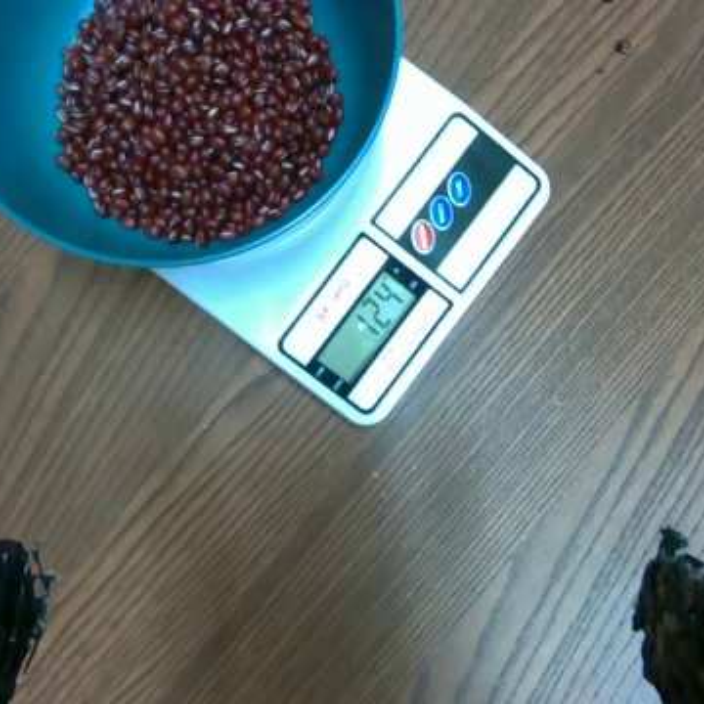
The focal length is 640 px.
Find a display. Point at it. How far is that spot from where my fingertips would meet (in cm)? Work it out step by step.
Where the fingertips would meet: pixel (340, 578), depth ≈ 9.5 cm
Display: pixel (372, 321), depth ≈ 30.0 cm
Ahead = object depth - fingertip depth = 30.0 - 9.5 = 20.5 cm
Right of the fingertips ≈ 1.3 cm
Down from the fingertips ≈ -4.9 cm
Total distance = √(ahead² + right² + down²) = √(20.5² + 1.3² + (-4.9)²) = 21.1 cm
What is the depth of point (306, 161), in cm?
27.2
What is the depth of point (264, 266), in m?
0.296
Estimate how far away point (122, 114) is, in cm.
26.7
